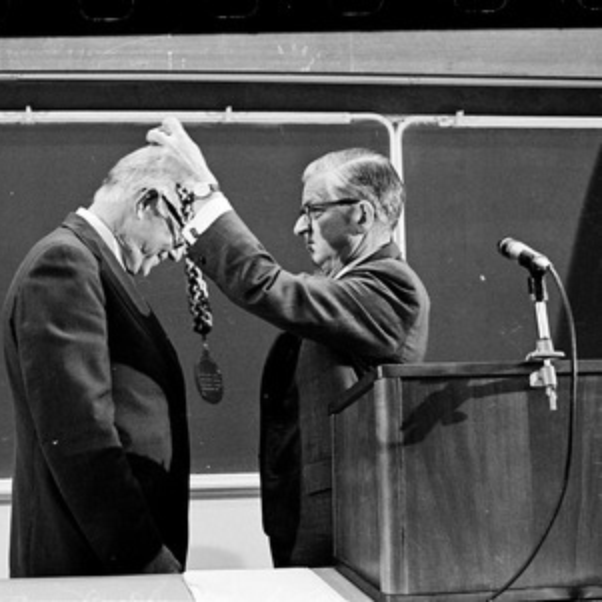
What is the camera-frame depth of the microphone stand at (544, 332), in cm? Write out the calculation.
Edges: (547, 270), (555, 410)
Physical span parallel to the image plane ≈ 21.0 cm
Span in pixels = √((555 - 547)² + (410 - 270)²) = 140 px
Focal length ≈ 1140 px
Depth = focal length × physical span / span in pixels = 1140 × 21.0 / 140 = 171.0 cm
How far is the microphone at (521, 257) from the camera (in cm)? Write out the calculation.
Edges: (498, 241), (548, 270)
Physical span parallel to the image plane ≈ 8.9 cm
Span in pixels = √((548 - 498)² + (270 - 241)²) = 58 px
Depth = focal length × physical span / span in pixels = 1140 × 8.9 / 58 = 174.9 cm
